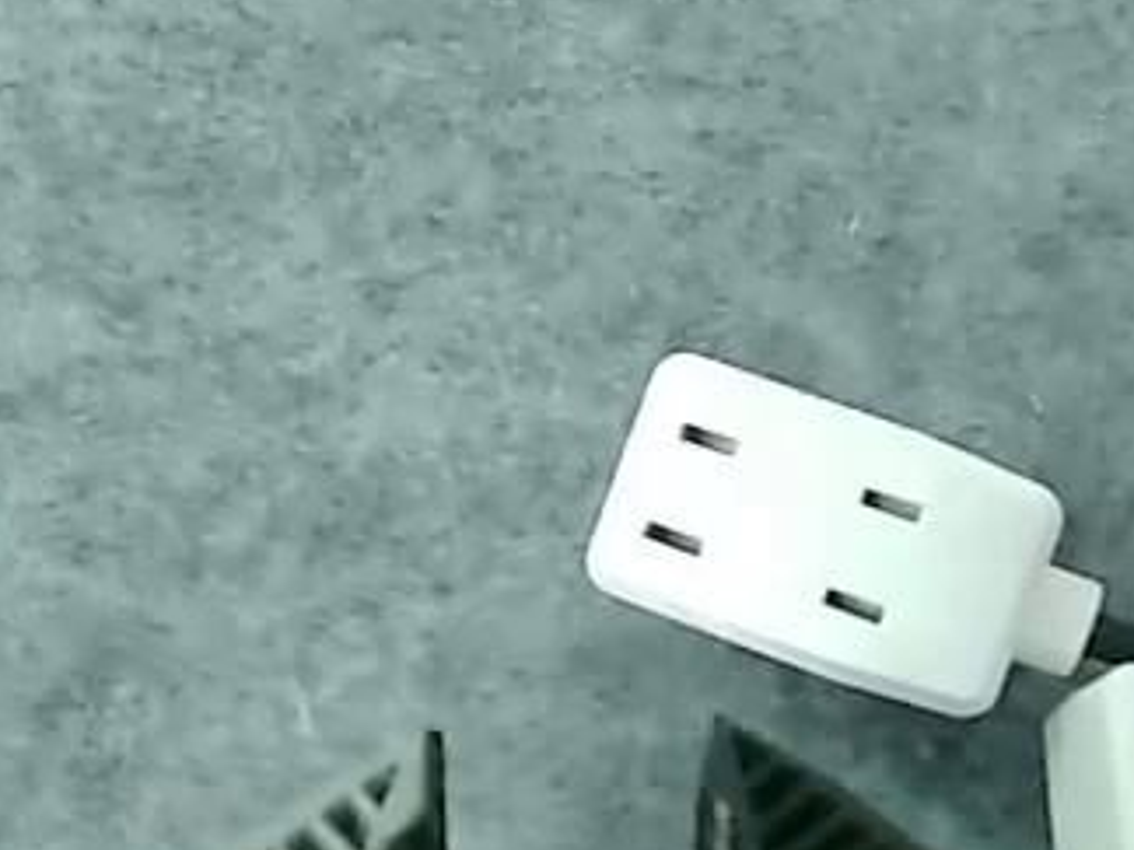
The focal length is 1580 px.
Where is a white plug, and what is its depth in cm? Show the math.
Position in the image: (782, 522)
Endpoints: (622, 464), (1085, 633)
Size in pixels = sqrt((1085 - 622)^2 + (633 - 464)^2) = 493 px
Real size ≈ 5.6 cm
Distance = focal length * real size / size in pixels = 1580 * 5.6 / 493 = 17.9 cm
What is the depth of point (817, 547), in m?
0.176
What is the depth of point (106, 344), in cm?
21.5
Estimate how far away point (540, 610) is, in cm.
19.8
